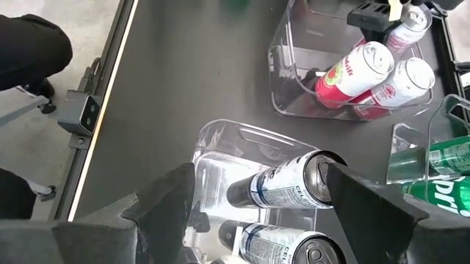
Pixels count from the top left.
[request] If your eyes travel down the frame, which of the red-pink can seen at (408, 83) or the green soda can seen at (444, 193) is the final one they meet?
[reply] the green soda can
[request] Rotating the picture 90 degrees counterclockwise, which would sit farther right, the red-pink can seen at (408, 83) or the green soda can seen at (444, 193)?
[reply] the green soda can
